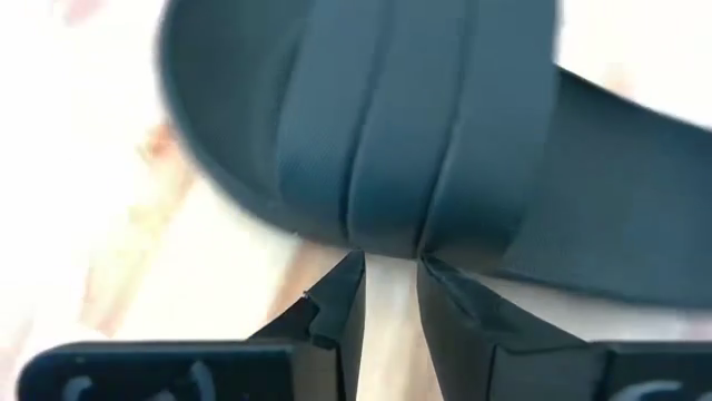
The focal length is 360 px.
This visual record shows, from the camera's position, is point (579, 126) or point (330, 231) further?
point (579, 126)

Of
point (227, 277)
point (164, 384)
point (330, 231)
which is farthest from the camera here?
point (227, 277)

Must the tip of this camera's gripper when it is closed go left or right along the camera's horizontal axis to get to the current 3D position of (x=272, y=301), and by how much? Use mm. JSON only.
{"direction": "left", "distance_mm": 43}

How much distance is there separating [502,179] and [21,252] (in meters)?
0.159

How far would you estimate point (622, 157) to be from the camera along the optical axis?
14.5 centimetres

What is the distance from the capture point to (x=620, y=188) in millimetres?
141

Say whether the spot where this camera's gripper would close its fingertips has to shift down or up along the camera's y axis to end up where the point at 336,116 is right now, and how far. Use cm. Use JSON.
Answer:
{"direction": "up", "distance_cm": 4.3}

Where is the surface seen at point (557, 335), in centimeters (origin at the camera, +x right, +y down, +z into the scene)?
(3.3, 2.2, 5.9)

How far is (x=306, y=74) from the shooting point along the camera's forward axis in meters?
0.101

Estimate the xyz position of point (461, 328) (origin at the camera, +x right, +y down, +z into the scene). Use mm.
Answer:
(20, 25, 71)

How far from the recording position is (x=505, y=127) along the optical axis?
9.1 cm

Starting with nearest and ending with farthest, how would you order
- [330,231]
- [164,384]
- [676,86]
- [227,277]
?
[164,384]
[330,231]
[227,277]
[676,86]

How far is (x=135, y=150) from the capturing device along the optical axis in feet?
0.449

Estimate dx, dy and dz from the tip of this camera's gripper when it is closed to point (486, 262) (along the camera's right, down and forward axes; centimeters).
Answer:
(2.8, -0.1, -0.2)

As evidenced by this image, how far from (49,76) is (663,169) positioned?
0.804 feet

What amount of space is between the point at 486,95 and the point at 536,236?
0.066 meters

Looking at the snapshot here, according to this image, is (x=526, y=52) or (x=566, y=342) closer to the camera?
(x=566, y=342)

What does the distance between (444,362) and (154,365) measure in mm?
64

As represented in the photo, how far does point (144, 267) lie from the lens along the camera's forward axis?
0.130 metres

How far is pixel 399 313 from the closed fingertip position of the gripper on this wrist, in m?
0.042

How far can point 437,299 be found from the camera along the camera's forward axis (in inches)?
3.33

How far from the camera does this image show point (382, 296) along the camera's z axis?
0.143 metres

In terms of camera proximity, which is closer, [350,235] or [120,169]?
[350,235]

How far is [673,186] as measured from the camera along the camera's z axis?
0.469 ft

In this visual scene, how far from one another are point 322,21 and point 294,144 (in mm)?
37

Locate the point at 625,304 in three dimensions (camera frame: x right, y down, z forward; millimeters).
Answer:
(108, 41, 144)
